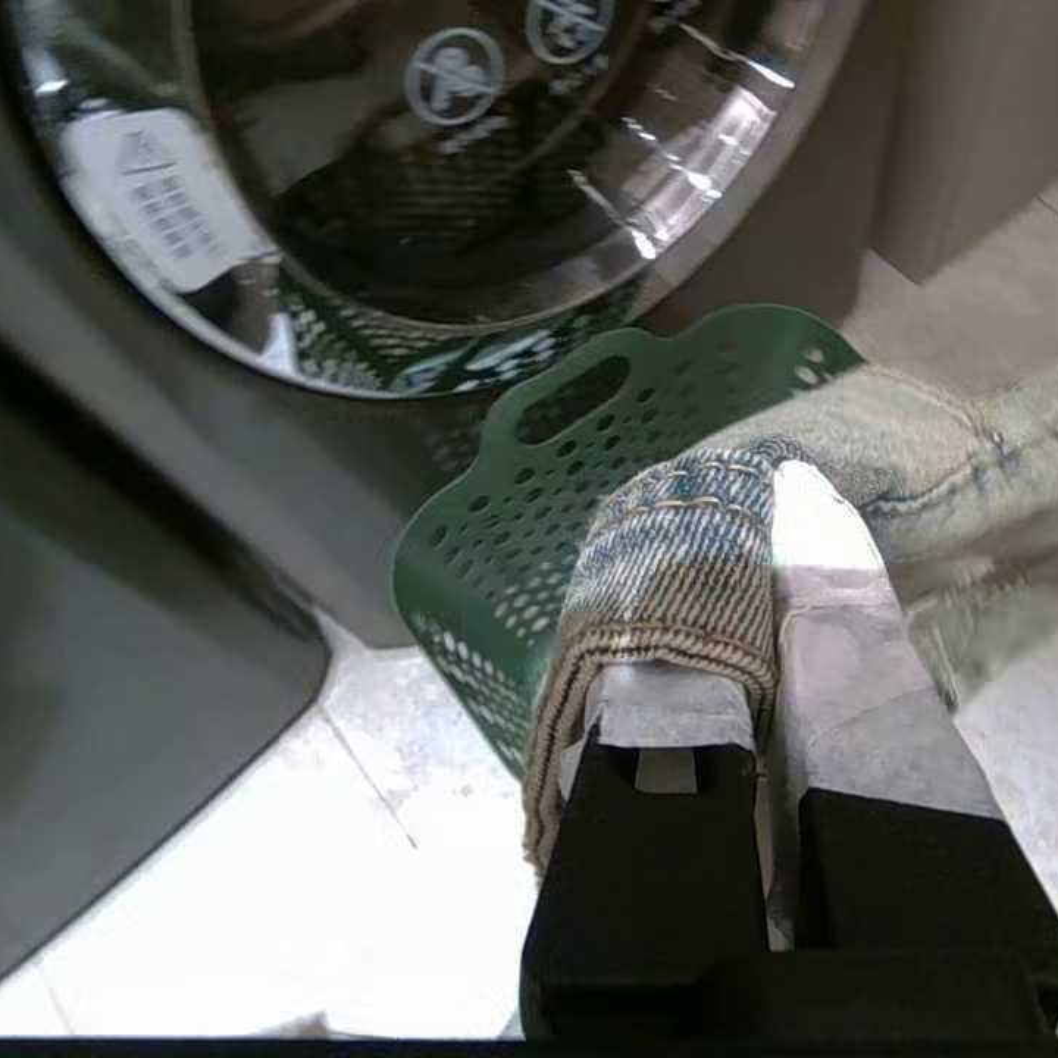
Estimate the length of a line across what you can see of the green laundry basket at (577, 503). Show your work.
Actual size ≈ 36.3 cm
Edge pixels: (440, 670), (741, 305)
Size in pixels = √((741 - 440)² + (670 - 305)²) = 473 px
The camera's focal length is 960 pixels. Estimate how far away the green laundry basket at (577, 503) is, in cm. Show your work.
Distance = focal length × actual size / size in pixels = 960 × 36.3 / 473 = 73.7 cm
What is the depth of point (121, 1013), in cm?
86.1
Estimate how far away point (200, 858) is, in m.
0.912
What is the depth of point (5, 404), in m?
0.539
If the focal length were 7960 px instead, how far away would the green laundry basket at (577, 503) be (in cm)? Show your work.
Distance = focal length × actual size / size in pixels = 7960 × 36.3 / 473 = 610.9 cm
